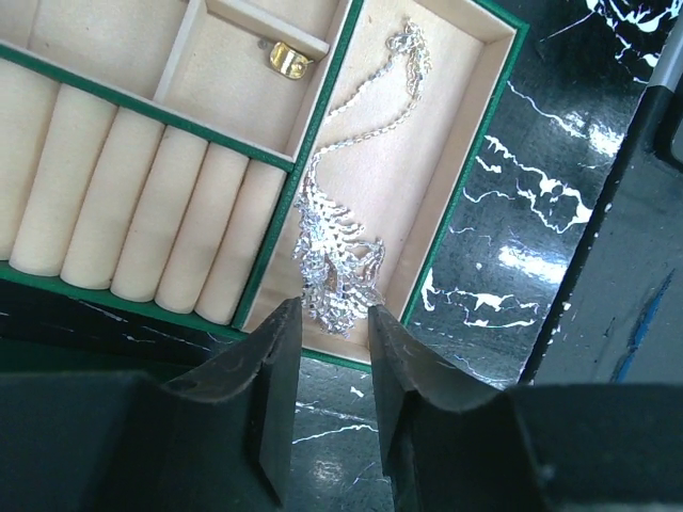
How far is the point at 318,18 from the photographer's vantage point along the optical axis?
0.158 meters

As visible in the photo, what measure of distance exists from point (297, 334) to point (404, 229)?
0.282 ft

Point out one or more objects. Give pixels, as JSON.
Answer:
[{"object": "chain necklace", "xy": [336, 256]}]

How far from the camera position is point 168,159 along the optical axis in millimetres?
141

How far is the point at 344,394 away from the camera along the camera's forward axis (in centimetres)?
20.2

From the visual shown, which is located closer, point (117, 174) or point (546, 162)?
point (117, 174)

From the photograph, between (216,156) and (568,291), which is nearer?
(216,156)

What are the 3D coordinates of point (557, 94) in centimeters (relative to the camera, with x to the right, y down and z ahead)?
(10.4, -8.1, 20.1)

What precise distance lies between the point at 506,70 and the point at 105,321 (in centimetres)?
18.9

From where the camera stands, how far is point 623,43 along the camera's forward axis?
0.205 metres

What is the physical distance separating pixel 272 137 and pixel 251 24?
0.039 metres

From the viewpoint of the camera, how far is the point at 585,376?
0.241m

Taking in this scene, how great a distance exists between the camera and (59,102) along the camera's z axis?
5.07 inches

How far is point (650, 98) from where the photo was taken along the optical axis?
216 mm

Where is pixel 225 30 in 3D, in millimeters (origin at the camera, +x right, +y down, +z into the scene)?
(-43, -83, 150)

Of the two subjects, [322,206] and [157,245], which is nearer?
[157,245]

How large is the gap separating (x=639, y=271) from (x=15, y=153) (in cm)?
29.6

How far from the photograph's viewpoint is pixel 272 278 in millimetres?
172
